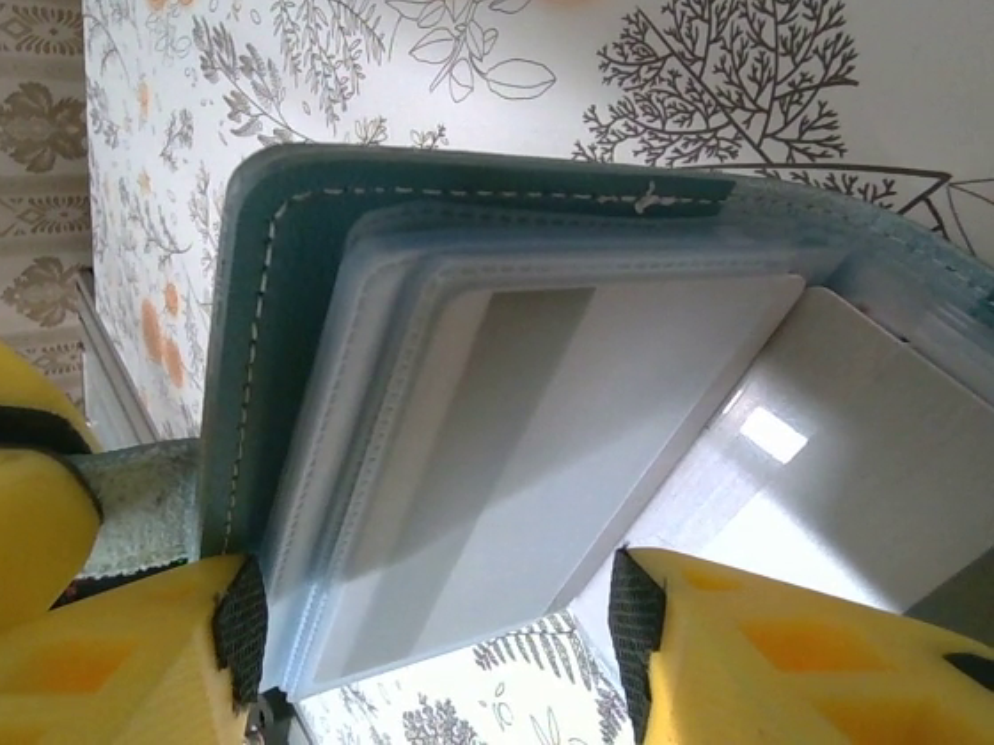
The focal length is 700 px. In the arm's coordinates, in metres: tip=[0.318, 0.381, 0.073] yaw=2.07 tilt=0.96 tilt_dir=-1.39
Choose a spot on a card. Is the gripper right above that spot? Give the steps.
Card: at (533, 426)
Where the gripper would land: (545, 537)
Error right in the image ≈ 0.007 m
Error up in the image ≈ 0.022 m
Image right, in the arm's axes = (cos(yaw), sin(yaw)) = (cos(2.07), sin(2.07)) = (-0.479, 0.878)
Image up, in the arm's axes = (-sin(yaw), cos(yaw)) = (-0.878, -0.479)
Move = error right × image right + error up × image up = 0.007 × (-0.479, 0.878) + 0.022 × (-0.878, -0.479) = (-0.023, -0.004) m
Goal = tip + move = (0.318, 0.381) + (-0.023, -0.004) = (0.295, 0.377) m
Length of the move = √((-0.023)² + (-0.004)²) = 0.023 m
Lined up (within 0.02 m)? 0.023 ≥ 0.02, so no
